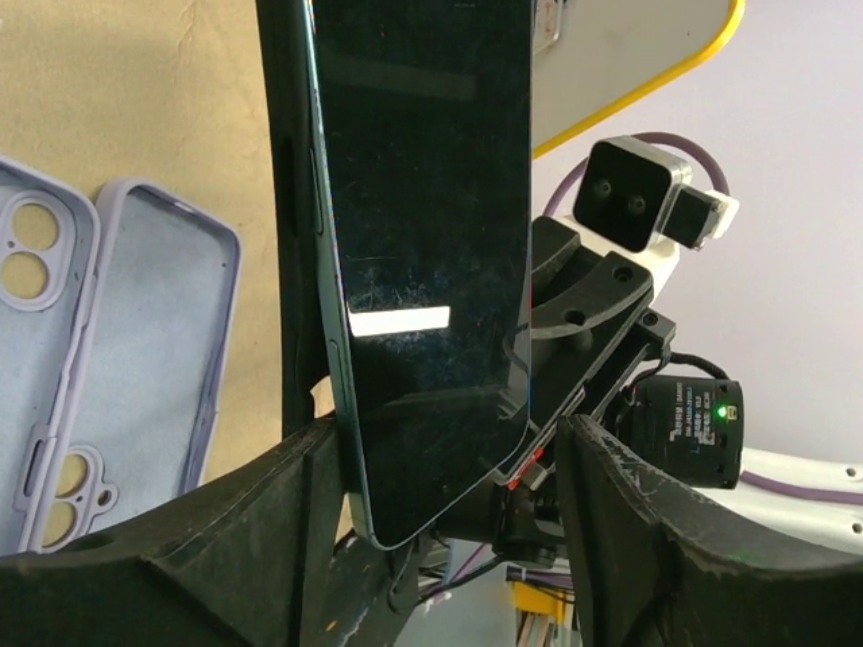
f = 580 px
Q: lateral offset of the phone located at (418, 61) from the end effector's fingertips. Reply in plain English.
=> The side-to-side move that centers the gripper on the phone located at (418, 61) is 0.6 centimetres to the left.
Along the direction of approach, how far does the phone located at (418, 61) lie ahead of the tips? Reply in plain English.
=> Along where the gripper points, the separation between its tips and the phone located at (418, 61) is 3.9 centimetres.
